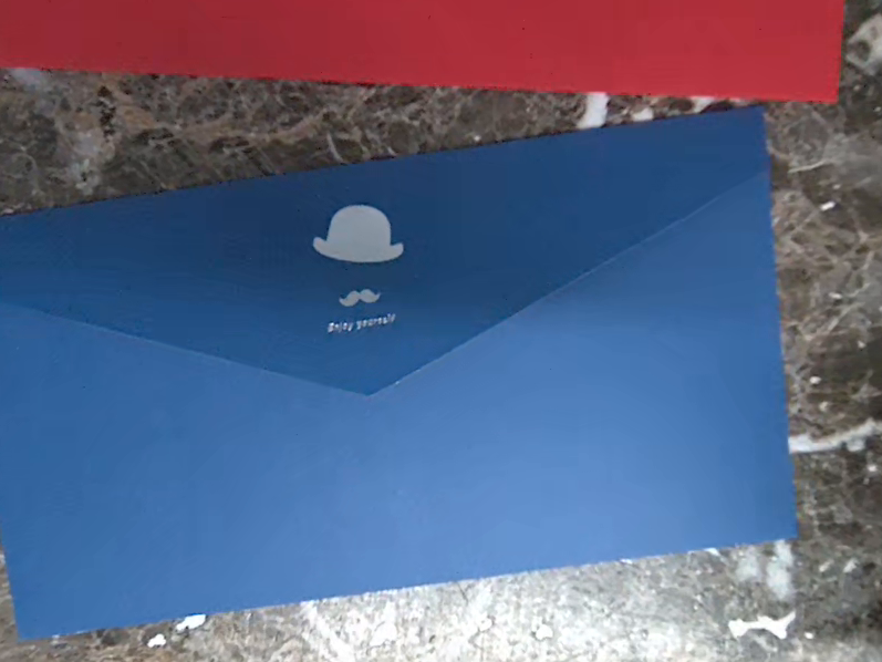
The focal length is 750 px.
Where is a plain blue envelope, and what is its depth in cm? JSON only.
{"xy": [438, 368], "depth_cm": 20.3}
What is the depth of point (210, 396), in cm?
20.4
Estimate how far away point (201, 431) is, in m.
0.205
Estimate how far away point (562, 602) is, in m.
0.211
